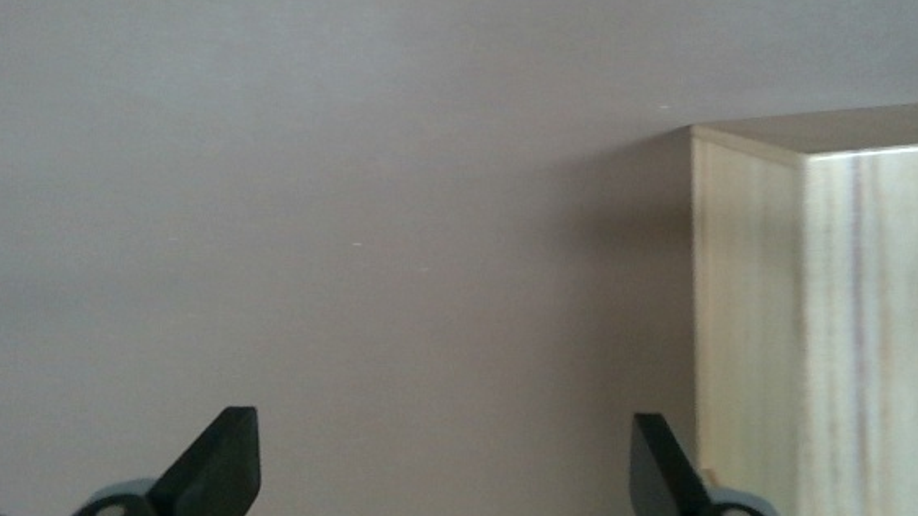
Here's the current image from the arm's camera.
Operator: How far across, left or right, is the block from the jaws in millimeters? Just the number. Use signs: + is left.
Robot: -218
Operator: Do the fingers need to come up or go down in the wrist cam's view to aim at the block?
Robot: up
